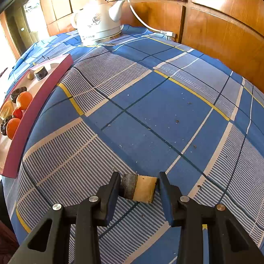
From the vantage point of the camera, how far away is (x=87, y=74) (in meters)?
0.21

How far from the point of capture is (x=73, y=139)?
153 millimetres

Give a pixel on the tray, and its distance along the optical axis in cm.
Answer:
[39, 97], 17.7 cm

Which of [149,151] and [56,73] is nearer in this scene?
[149,151]

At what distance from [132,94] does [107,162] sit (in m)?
0.11

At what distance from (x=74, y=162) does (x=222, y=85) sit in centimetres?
29.7

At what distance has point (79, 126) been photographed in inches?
6.43

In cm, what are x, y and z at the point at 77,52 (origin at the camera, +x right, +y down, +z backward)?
(-16.9, -24.8, -30.2)

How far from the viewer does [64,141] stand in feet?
0.48

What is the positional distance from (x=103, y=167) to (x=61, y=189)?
6.1cm

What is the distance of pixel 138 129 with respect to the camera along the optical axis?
158 millimetres

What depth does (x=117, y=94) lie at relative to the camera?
7.51 inches

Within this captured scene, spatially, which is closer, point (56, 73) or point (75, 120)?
point (75, 120)

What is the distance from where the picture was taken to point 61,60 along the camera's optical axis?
0.825 ft

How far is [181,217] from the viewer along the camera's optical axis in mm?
58

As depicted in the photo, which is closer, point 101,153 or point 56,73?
point 101,153

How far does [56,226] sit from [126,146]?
113 mm

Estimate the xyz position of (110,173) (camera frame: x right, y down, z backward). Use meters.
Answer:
(-0.025, 0.046, -0.131)
